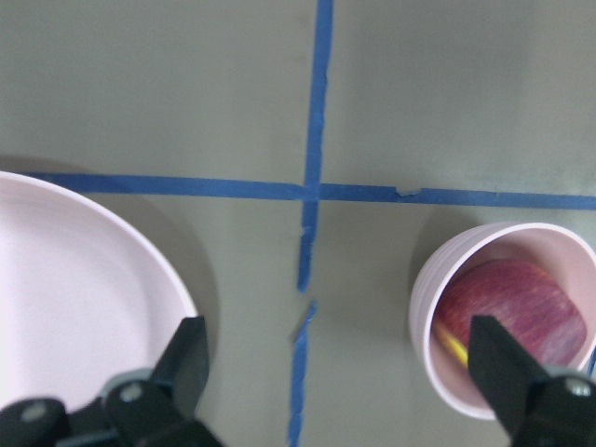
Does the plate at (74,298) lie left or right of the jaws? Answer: left
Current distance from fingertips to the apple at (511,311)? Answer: 13.2 cm
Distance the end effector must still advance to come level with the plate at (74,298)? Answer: 6.9 cm
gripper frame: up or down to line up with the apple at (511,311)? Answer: down
